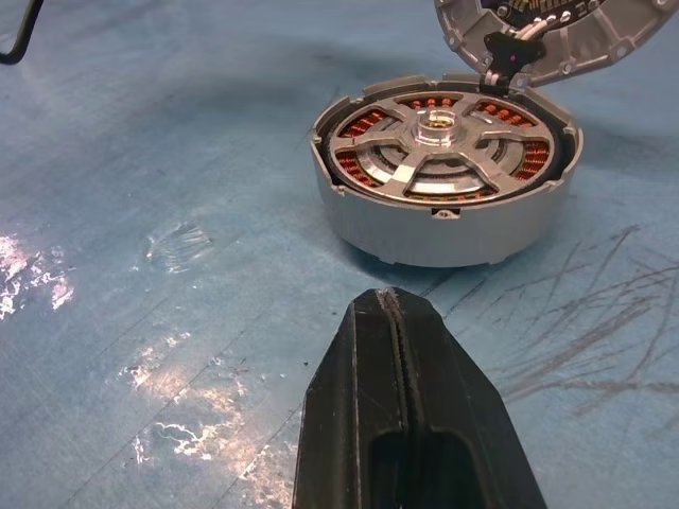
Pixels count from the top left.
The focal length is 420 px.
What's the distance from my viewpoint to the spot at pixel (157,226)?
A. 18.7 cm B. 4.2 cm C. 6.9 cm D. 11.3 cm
A
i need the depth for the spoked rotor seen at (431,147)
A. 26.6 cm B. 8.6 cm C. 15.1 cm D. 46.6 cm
C
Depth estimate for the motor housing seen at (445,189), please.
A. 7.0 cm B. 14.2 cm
B
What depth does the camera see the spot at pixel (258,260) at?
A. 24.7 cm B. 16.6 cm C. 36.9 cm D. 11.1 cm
B
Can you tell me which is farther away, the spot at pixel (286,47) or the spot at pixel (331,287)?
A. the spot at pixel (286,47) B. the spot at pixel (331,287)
A
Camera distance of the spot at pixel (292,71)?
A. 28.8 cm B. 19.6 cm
A
